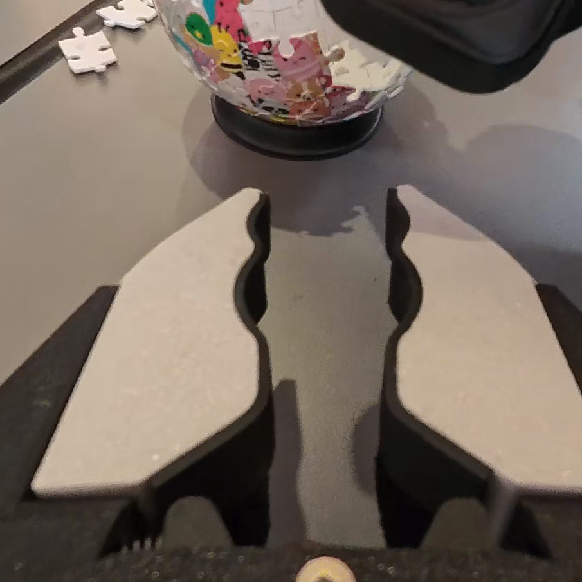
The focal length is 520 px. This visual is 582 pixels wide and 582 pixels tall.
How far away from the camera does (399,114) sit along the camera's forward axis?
0.876ft

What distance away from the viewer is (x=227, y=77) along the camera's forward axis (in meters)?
0.19

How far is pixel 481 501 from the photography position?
0.216 ft

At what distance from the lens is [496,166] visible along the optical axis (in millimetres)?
248

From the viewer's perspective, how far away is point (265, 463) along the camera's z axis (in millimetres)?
81

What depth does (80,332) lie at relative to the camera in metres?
0.09
